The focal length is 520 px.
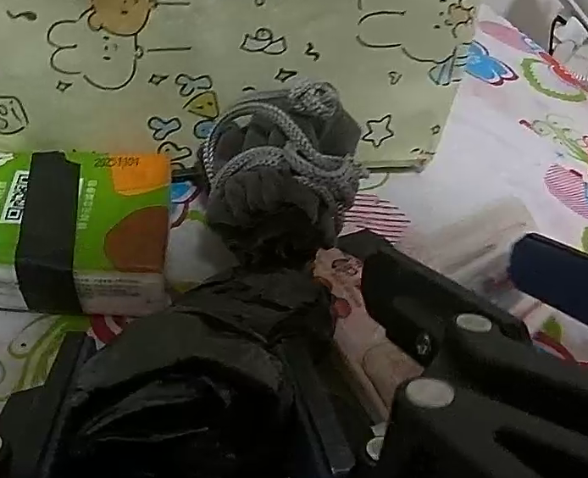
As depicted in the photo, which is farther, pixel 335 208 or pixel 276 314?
pixel 335 208

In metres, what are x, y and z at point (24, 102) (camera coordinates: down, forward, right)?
(-0.045, 0.150, -0.087)

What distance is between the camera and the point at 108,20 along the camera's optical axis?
0.463ft

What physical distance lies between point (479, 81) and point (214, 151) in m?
0.233

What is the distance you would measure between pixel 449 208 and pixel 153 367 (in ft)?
0.562

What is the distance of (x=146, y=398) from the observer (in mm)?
78

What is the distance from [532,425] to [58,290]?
12.8 centimetres

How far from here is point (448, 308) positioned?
0.346 feet

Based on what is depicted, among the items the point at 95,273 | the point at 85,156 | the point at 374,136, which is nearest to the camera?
the point at 95,273

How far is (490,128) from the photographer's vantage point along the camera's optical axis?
0.282 meters

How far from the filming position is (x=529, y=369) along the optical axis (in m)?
0.076

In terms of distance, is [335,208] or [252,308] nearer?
[252,308]

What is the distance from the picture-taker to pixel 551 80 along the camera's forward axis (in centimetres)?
36.4

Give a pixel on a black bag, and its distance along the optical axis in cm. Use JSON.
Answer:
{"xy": [174, 409], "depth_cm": 8.0}

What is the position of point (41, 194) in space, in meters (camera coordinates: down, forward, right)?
(-0.014, 0.152, -0.080)

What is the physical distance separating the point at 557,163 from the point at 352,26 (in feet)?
0.550

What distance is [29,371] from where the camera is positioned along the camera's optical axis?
0.437ft

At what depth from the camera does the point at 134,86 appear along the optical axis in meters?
0.161
